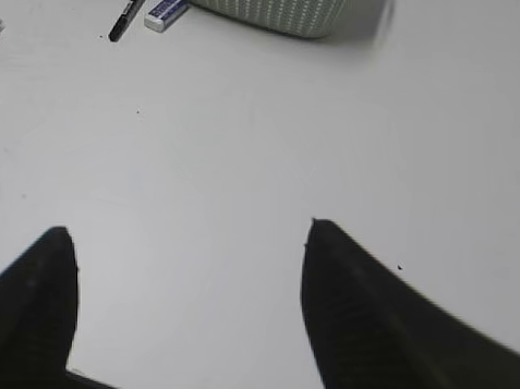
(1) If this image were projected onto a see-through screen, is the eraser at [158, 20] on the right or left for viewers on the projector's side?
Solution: left
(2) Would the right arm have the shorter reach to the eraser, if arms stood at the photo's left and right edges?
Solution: no
